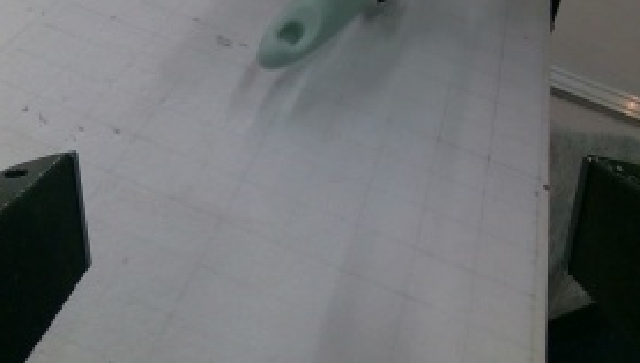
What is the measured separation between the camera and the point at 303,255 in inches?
7.29

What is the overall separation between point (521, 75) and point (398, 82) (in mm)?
72

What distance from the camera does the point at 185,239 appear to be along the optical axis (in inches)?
7.01

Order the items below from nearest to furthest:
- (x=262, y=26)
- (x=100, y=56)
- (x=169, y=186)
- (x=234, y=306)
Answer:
(x=234, y=306), (x=169, y=186), (x=100, y=56), (x=262, y=26)

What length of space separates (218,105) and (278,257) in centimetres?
7.6

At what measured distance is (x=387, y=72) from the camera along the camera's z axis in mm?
252

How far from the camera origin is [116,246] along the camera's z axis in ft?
0.560

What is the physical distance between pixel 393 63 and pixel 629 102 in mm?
1243

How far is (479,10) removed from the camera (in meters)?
0.300

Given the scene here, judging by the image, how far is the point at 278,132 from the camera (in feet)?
0.706

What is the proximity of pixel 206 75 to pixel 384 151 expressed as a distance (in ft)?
0.288

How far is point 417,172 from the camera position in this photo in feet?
0.720

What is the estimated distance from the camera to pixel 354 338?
0.566 feet

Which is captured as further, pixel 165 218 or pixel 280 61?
pixel 280 61

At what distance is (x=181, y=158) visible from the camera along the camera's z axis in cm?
19.7

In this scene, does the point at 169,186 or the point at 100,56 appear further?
the point at 100,56

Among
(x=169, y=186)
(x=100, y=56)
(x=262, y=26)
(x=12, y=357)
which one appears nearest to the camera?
(x=12, y=357)

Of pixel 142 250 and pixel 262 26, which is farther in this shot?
pixel 262 26

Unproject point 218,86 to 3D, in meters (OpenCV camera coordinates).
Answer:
(-0.046, -0.043, 0.223)

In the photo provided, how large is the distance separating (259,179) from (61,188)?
0.380ft

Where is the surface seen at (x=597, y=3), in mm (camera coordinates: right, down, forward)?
(646, -419, 1204)

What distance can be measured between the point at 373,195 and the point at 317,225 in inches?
1.12

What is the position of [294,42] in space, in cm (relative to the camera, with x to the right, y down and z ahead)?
(-1.2, -6.3, 22.4)
